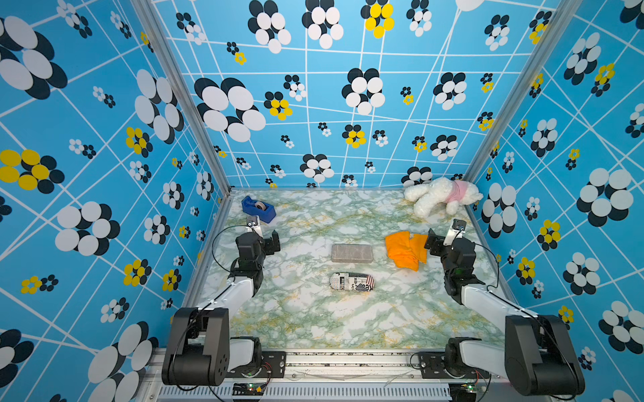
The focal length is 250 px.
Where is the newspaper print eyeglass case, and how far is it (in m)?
(343, 281), 0.885 m
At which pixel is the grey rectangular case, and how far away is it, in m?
(354, 253), 0.966 m
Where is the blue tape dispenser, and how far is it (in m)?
(260, 210), 1.070 m
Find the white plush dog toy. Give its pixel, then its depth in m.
(451, 193), 1.083 m
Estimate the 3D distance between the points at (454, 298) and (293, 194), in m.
0.815
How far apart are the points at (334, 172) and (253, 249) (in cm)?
63.5
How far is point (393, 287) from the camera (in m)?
0.915
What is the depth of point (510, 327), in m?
0.445
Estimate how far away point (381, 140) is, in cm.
106.8
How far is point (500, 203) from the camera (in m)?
1.005
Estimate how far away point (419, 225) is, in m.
1.085
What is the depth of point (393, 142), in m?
1.077
